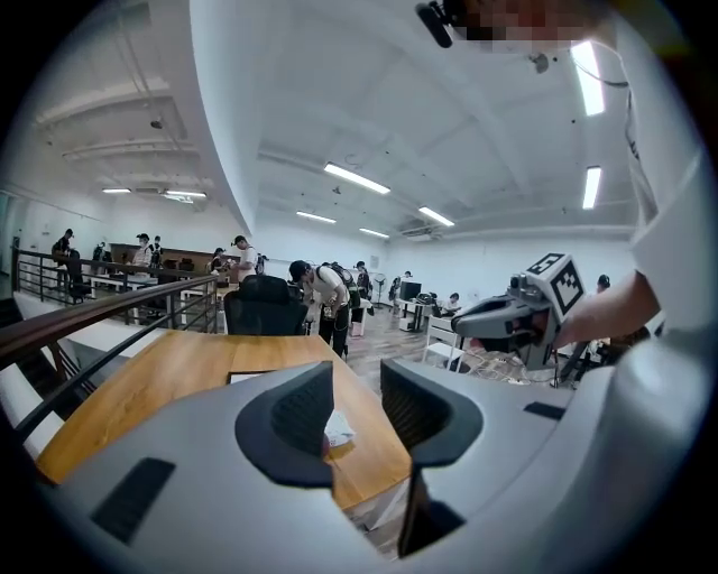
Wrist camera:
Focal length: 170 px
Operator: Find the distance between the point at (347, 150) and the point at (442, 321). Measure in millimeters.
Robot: 3517mm
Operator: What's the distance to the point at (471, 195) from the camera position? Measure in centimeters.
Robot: 382.0cm
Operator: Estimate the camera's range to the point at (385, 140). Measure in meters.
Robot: 2.540m
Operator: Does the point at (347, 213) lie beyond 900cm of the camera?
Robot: no
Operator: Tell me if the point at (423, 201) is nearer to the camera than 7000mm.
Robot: yes
